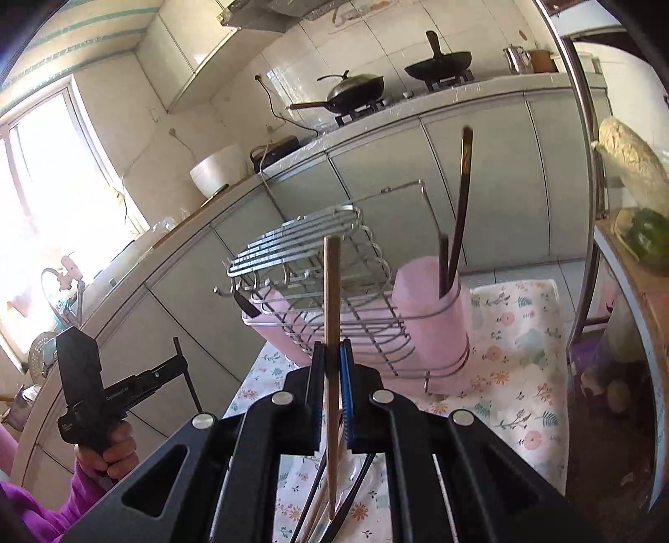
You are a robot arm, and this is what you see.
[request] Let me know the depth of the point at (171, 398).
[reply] 693 millimeters
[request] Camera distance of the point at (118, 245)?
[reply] 1015 millimeters
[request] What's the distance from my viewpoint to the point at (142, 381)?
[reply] 193 millimeters
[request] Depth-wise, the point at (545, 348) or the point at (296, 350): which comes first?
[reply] The point at (545, 348)
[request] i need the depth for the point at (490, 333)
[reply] 303 millimeters
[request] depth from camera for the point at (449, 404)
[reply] 268 millimeters
